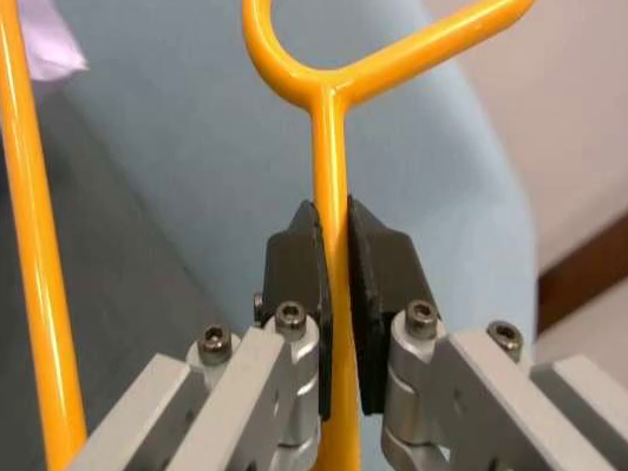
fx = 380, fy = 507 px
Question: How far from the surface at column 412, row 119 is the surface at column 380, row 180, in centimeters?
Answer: ~5.8 centimeters

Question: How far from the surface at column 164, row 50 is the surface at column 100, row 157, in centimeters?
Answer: ~13.7 centimeters

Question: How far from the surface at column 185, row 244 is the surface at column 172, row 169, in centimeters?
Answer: ~7.5 centimeters

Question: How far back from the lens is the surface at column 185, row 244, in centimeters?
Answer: ~49.1 centimeters

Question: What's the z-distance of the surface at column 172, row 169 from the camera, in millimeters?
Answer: ~469 millimeters

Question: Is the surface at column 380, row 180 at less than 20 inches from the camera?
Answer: Yes

